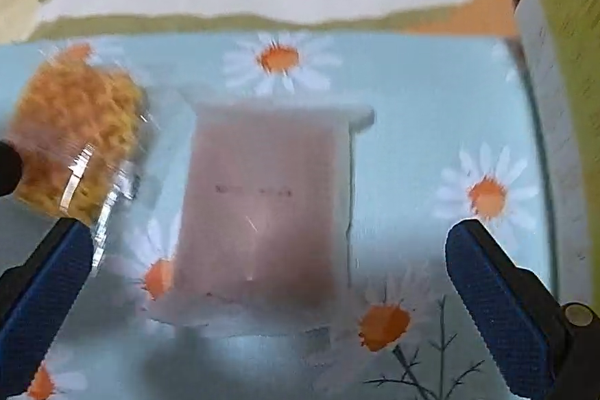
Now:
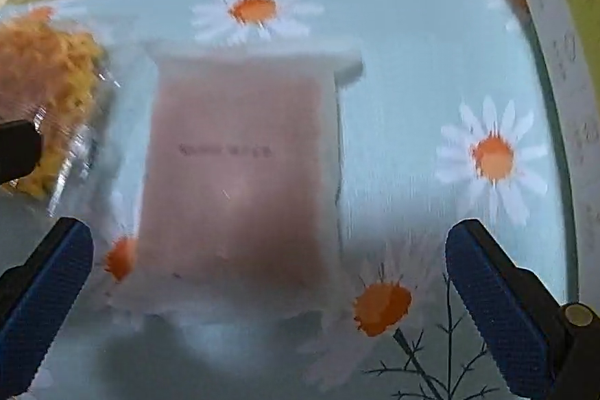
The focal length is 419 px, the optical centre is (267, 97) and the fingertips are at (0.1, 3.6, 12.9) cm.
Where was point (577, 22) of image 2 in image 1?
[565, 80]
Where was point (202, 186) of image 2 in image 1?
[232, 219]
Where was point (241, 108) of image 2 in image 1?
[268, 151]
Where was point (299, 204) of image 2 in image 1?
[315, 236]
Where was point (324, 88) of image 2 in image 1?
[340, 136]
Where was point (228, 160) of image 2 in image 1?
[256, 197]
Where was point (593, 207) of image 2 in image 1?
[573, 243]
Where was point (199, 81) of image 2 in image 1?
[231, 127]
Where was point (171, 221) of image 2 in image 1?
[204, 249]
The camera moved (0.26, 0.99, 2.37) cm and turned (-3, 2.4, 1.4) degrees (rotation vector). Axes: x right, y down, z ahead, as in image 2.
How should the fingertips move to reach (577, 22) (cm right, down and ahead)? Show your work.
Same point in image 1: (565, 80)
Lens distortion: too large to triangulate
Depth by eye ≈ 12.3 cm
Right of the camera ≈ 11.6 cm
Down from the camera ≈ -2.8 cm
From the fingertips = (right, down, depth) − fingertips = (11.6, -2.8, 12.3) − (0.1, 3.6, 12.9) = (11.5, -6.4, -0.6) cm
Between the fingers? no
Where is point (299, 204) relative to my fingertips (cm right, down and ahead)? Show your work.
Same point in image 1: (315, 236)
Lens distortion: small
Without the rotation = (315, 236) rotated by (3, -2.4, -1.4) degrees = (300, 211)
Shift in y = 211 − 204 = 7 px, too small to triangulate
Depth by eye ≈ 12.3 cm
Right of the camera = (x − centre x) × depth ÷ focal length = (299 − 267) × 12.3 ÷ 419 = 0.9 cm
Down from the camera = (y − centre y) × depth ÷ focal length = (204 − 97) × 12.3 ÷ 419 = 3.1 cm
From the fingertips = (right, down, depth) − fingertips = (0.9, 3.1, 12.3) − (0.1, 3.6, 12.9) = (0.8, -0.5, -0.6) cm
Between the fingers? yes
